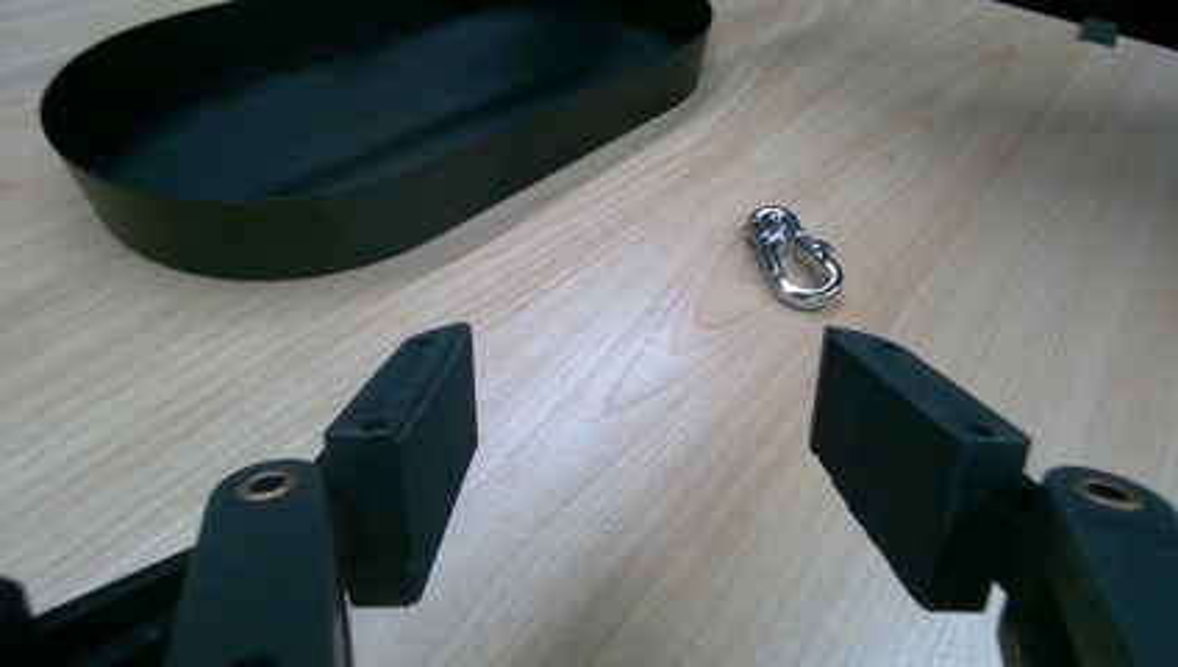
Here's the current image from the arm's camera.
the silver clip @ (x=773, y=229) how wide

about 2.3 centimetres

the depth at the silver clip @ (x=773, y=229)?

about 21.8 centimetres

